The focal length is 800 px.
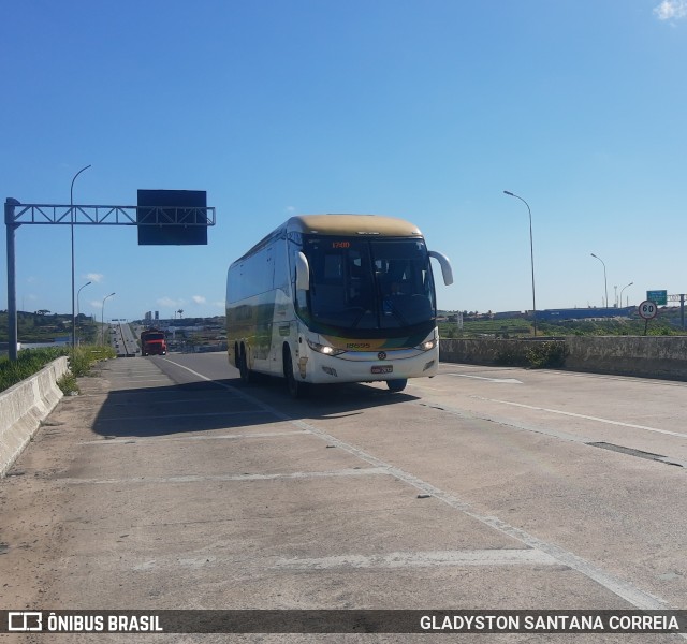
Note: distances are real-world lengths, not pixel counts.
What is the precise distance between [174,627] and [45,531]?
8.90 feet

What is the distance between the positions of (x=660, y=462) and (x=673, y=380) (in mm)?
11331

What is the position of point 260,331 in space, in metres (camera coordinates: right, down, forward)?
(-2.07, 0.23, 19.94)

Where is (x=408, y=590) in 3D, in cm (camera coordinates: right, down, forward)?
(41, 169, 504)

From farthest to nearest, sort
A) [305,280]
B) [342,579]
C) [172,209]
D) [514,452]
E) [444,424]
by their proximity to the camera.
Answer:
1. [172,209]
2. [305,280]
3. [444,424]
4. [514,452]
5. [342,579]

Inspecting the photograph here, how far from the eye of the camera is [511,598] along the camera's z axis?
4.86 m

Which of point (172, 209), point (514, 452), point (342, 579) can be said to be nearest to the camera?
point (342, 579)

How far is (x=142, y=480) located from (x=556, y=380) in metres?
13.4

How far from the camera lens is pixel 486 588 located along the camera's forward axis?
5035mm

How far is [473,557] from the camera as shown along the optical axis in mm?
5656

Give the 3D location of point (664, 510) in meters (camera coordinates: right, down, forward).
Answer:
(2.71, 1.59, 6.78)

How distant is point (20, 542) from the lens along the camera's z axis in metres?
6.53

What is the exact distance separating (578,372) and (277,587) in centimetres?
1866

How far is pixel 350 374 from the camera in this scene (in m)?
15.0

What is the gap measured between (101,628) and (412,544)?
2.36 metres

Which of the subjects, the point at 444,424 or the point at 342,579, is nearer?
the point at 342,579

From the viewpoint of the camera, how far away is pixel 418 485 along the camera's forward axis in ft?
26.6

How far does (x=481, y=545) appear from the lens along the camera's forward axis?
5.94 metres

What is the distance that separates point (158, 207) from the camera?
35.8m

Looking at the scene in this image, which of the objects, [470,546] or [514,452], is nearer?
[470,546]

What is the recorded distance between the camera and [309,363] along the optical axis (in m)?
15.1

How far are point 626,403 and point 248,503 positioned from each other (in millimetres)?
9242
